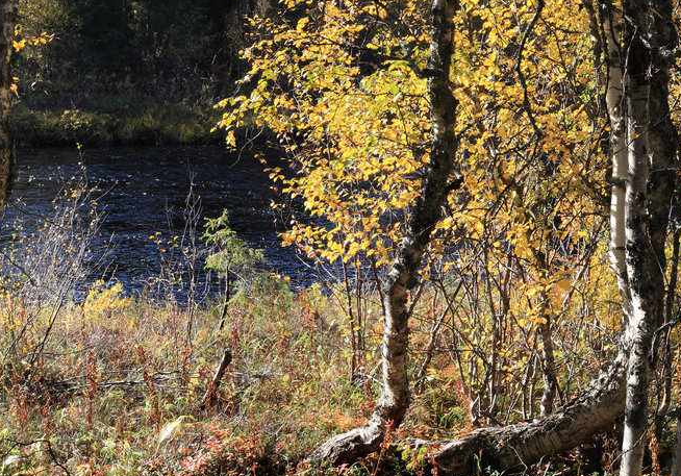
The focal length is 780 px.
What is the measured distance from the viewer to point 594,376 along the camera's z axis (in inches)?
269

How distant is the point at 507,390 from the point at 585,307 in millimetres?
1213

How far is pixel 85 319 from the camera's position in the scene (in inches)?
368

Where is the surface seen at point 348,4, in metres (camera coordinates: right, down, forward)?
(0.06, -2.06, 6.94)

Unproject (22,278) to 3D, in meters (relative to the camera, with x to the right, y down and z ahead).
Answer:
(-3.91, 0.50, 9.28)

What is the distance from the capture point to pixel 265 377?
755 centimetres

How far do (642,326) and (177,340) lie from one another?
573 cm

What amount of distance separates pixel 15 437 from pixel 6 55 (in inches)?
127

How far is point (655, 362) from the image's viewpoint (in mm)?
4760

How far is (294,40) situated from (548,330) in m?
2.98

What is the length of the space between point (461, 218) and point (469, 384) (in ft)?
6.22

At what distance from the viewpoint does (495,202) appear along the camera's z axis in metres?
5.79

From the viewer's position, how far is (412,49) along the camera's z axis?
5.52m

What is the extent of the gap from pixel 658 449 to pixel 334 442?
232 centimetres

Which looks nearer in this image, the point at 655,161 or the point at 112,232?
the point at 655,161

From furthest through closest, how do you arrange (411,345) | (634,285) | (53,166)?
(53,166), (411,345), (634,285)

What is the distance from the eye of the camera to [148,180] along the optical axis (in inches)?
868

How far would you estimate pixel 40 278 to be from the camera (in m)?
9.13

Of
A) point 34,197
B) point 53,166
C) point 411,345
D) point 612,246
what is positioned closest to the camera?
point 612,246

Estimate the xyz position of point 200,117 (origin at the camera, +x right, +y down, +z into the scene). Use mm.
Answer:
(-5793, -4987, 31834)

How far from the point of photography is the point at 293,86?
24.9 ft

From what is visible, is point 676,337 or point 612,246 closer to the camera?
point 612,246

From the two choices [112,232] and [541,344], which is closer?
[541,344]
